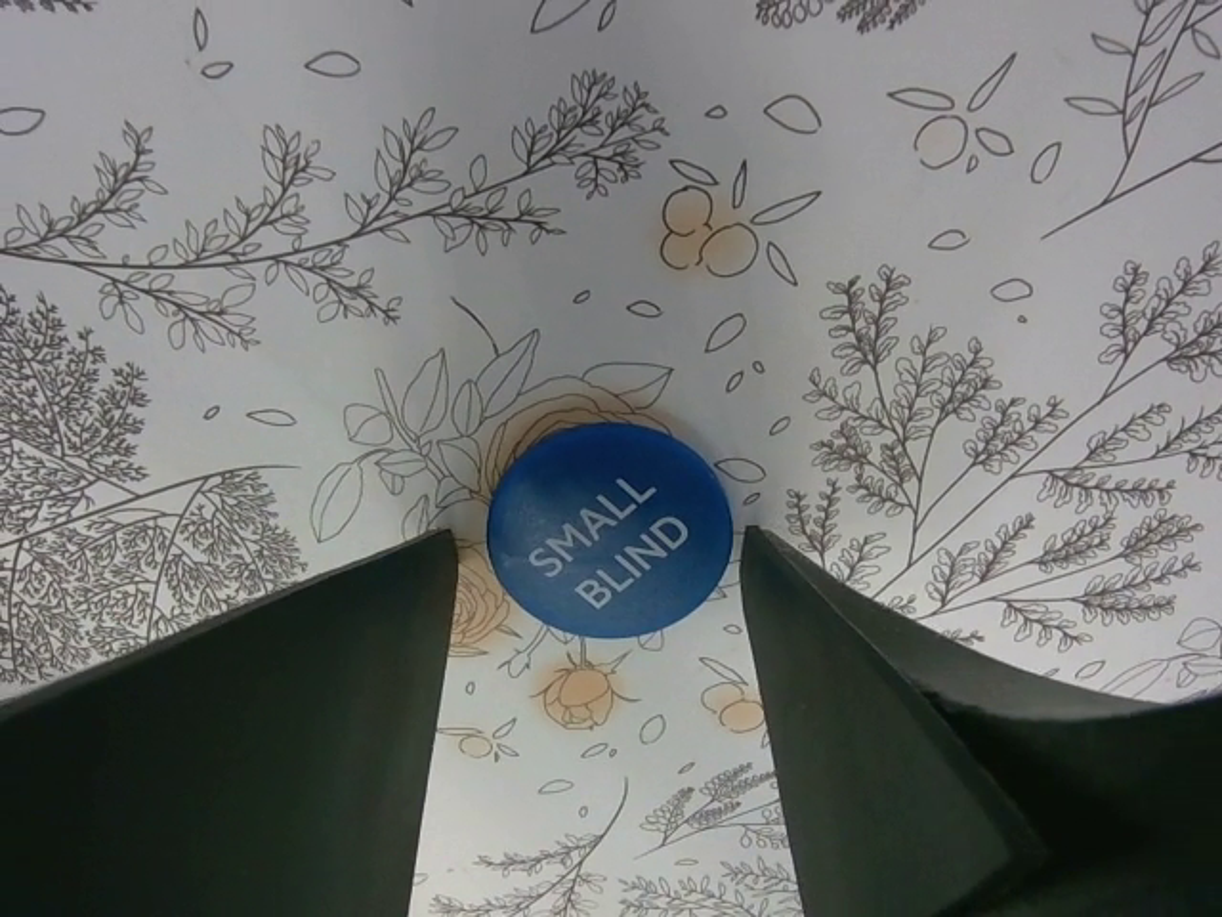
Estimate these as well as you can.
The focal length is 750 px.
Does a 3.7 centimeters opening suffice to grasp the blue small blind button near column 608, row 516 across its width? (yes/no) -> no
